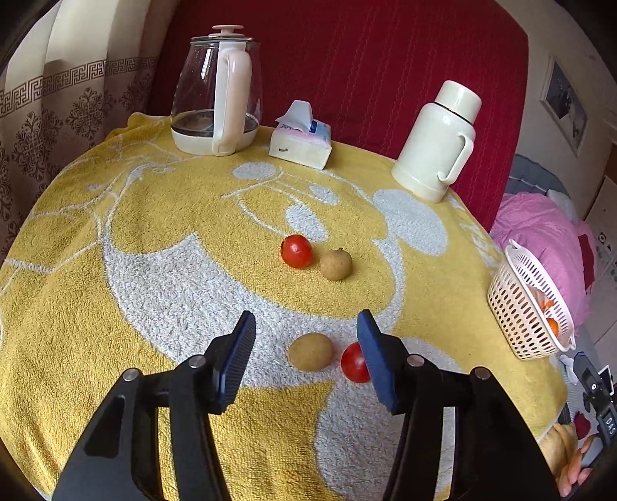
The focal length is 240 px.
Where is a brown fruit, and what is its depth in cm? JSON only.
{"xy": [311, 351], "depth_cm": 13.7}
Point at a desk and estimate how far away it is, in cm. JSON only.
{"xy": [154, 239], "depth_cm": 18.1}
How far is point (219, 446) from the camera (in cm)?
9.4
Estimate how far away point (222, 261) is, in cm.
18.8
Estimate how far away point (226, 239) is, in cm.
20.7
